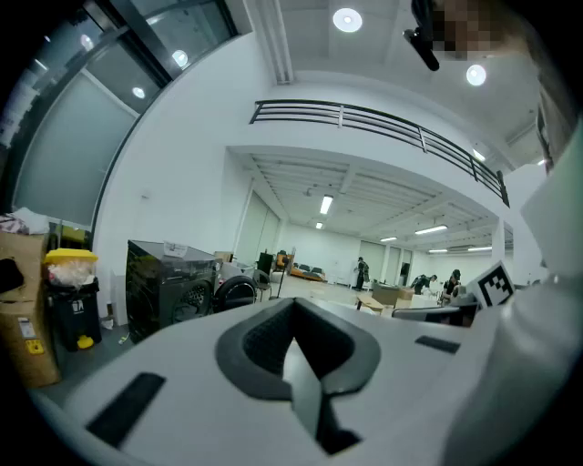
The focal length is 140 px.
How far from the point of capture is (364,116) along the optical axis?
171.6 cm

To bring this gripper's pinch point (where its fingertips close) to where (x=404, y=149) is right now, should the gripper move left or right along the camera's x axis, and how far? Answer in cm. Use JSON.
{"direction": "right", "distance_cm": 156.8}

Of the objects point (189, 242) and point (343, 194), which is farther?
point (343, 194)

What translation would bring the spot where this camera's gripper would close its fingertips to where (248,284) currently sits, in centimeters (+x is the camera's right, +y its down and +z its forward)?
(-43.2, 46.4, 112.1)

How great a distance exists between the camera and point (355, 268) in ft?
19.632

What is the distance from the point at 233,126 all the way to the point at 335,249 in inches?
236.79

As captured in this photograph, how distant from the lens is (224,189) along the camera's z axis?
6.879 feet

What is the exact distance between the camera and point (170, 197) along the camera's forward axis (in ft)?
3.949

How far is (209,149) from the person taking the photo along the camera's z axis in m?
1.556

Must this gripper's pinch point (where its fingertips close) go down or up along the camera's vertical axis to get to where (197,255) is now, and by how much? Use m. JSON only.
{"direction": "down", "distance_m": 0.138}

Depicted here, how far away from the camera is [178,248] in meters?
0.700

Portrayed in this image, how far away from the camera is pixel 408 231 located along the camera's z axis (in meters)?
4.207

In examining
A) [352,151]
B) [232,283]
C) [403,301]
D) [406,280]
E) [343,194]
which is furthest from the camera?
[406,280]

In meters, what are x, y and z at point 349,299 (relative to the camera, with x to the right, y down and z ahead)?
(1.837, 2.247, 3.969)

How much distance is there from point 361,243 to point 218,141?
667.8cm

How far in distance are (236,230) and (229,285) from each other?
1.834 metres

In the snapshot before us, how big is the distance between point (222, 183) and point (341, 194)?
232.9 cm

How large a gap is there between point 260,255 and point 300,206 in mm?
2201

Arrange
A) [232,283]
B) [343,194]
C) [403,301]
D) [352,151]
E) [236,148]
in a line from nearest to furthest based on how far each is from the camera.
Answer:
[232,283] < [352,151] < [236,148] < [343,194] < [403,301]

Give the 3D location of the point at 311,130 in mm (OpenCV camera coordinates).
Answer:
(273, -1400, 1656)

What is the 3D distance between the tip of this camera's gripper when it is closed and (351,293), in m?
5.735

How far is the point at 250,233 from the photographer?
3798 millimetres

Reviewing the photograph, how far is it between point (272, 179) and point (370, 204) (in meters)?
2.532

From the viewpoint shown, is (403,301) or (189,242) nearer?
(189,242)

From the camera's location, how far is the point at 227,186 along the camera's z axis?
84.22 inches

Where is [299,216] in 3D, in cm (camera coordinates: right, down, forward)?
(30.4, -64.7, 607.2)

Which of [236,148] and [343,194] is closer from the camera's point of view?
[236,148]
